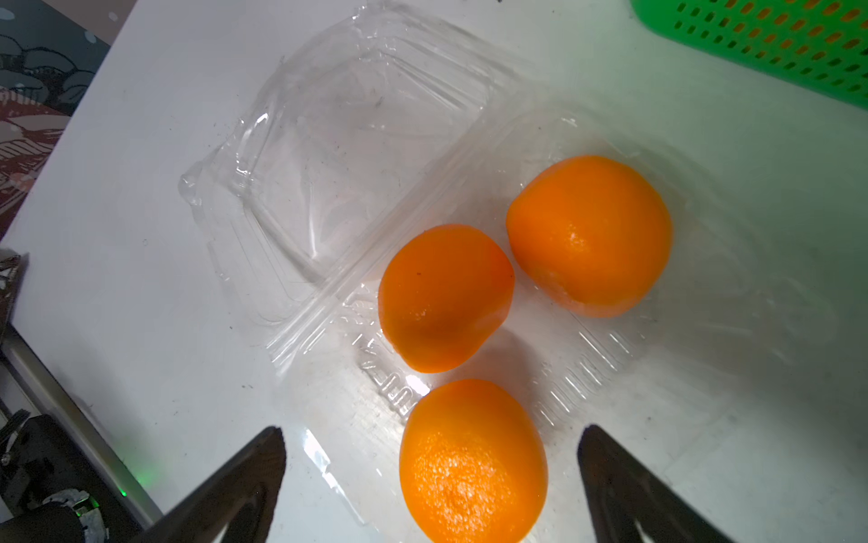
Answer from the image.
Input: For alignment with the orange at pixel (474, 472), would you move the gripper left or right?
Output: Right
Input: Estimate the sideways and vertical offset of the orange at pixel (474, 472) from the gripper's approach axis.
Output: 1.8 cm right, then 4.9 cm down
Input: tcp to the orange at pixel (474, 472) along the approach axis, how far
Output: 2.1 cm
